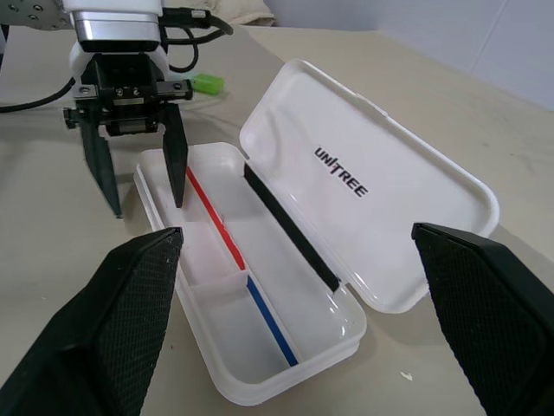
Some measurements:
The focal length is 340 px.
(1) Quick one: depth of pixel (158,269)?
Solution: ~84 mm
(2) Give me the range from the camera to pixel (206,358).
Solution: ~168 mm
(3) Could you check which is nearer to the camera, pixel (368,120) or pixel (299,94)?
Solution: Pixel (368,120)
